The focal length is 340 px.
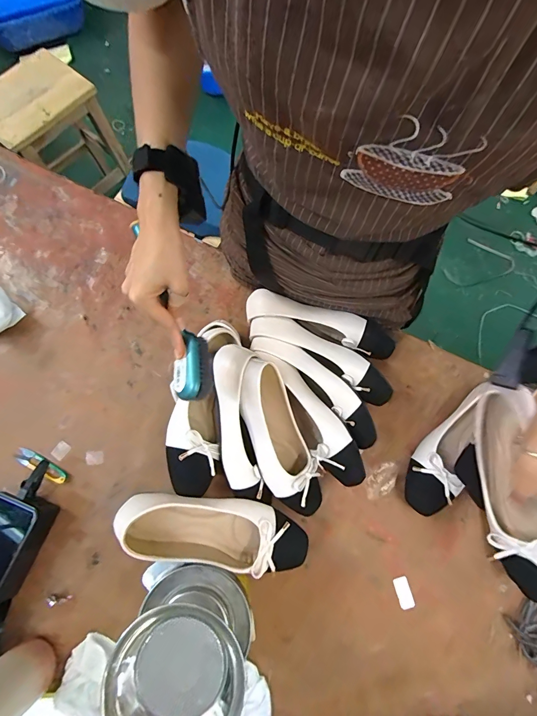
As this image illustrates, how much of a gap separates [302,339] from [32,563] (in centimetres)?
53.1

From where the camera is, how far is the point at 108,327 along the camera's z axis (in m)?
0.629

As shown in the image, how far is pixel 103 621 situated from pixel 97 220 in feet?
2.255

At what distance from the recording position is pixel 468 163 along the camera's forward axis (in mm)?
221

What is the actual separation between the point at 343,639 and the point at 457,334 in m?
1.262

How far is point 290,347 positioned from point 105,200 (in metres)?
0.484

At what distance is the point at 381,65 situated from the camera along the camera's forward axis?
17.6 centimetres

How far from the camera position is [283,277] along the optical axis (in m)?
0.485

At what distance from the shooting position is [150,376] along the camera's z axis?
0.599 metres

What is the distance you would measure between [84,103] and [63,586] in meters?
1.283

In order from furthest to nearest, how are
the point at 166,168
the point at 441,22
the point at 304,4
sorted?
the point at 166,168
the point at 304,4
the point at 441,22

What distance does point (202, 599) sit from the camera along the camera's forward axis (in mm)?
423

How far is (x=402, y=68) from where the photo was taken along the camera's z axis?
17.1 cm

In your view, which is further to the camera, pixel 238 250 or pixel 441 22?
pixel 238 250

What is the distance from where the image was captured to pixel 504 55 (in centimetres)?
16.4

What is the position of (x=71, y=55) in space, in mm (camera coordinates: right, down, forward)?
(-948, -1456, 1650)

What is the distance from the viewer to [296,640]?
1.638 feet

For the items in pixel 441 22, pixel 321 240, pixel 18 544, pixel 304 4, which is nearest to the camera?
pixel 441 22

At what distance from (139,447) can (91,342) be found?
0.214m

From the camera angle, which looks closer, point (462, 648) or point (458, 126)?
point (458, 126)

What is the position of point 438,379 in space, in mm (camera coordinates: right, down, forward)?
(310, 39, 627)

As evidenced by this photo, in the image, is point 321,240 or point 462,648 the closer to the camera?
point 321,240

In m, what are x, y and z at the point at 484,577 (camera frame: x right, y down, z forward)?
(0.338, 0.344, 0.538)
